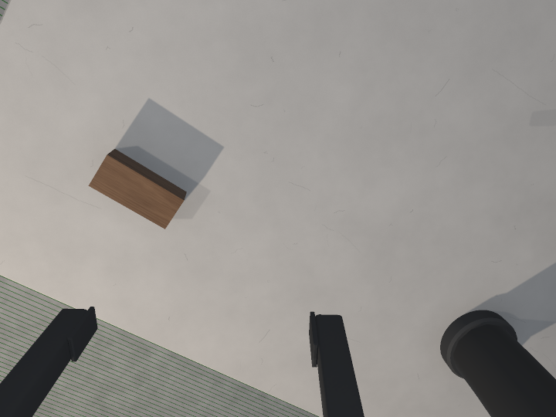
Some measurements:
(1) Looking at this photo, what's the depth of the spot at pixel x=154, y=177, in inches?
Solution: 16.1
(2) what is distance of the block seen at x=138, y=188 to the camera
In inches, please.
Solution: 15.6
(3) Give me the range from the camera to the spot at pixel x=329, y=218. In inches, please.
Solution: 18.1
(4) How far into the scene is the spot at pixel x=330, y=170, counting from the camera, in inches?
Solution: 17.4
